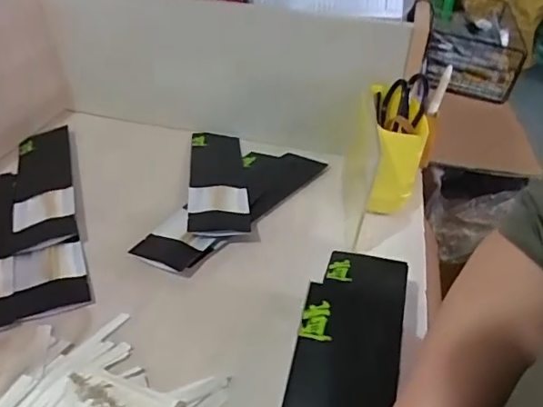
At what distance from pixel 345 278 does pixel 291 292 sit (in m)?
0.090

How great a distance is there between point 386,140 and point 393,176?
4.8 centimetres

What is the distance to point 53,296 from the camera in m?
0.535

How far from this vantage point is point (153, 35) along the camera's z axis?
0.773 metres

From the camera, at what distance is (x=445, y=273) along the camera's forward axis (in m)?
1.112

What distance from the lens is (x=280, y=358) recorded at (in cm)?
48.8

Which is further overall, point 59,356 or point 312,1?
point 312,1

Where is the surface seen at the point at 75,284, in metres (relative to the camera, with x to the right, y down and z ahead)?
(-0.207, 0.086, 0.542)

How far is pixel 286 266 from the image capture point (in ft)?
1.902

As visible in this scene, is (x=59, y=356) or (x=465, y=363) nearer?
(x=465, y=363)

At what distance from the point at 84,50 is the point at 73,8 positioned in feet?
0.242

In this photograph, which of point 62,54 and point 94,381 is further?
point 62,54

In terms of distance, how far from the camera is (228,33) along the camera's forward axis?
76.1 centimetres

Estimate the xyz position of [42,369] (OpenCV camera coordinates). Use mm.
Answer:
(-205, 148, 460)

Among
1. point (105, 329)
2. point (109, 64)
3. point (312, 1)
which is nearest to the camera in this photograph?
point (105, 329)

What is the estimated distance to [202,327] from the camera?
1.693ft

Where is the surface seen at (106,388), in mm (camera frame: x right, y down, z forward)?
(-140, 157, 436)

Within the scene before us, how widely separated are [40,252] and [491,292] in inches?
18.39

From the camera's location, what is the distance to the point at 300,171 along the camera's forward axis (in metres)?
0.741

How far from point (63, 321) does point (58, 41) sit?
0.526m

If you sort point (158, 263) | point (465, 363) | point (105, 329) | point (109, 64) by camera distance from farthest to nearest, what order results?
1. point (109, 64)
2. point (158, 263)
3. point (105, 329)
4. point (465, 363)

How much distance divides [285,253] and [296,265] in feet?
0.069

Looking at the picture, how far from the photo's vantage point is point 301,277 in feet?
1.871
